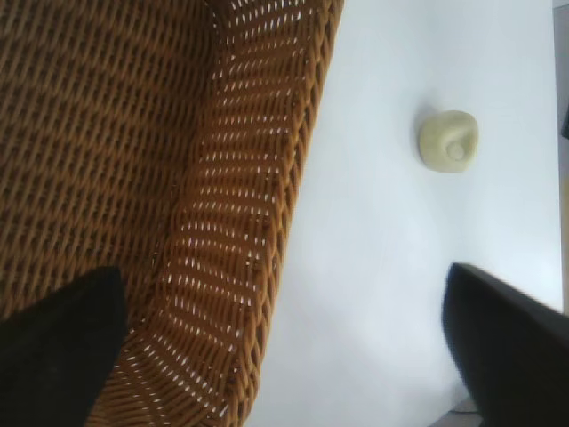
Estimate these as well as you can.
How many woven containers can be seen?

Just one

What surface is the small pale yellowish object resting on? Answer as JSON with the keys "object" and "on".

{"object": "small pale yellowish object", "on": "white surface"}

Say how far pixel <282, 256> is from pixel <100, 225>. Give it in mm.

110mm

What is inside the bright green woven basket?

The woven basket is brown, not bright green, and the part of it in view looks empty.

